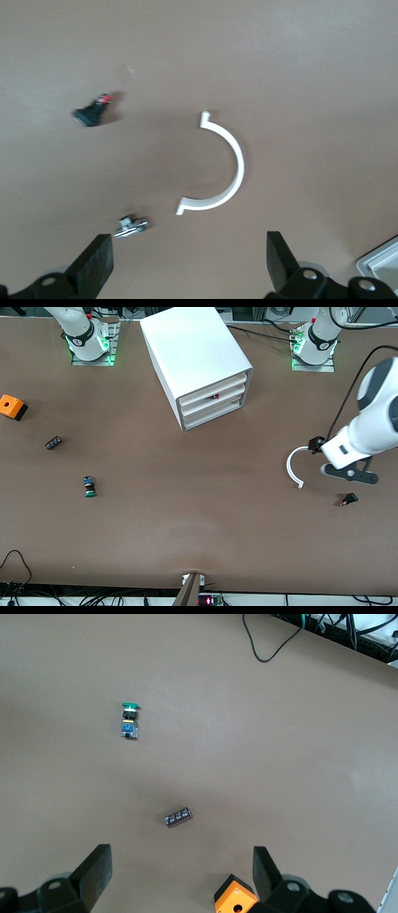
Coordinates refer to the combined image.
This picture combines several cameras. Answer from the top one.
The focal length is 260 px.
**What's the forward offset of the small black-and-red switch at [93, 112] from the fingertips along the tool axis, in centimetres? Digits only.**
26.6

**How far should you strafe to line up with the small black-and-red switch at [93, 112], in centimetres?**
left 17.5

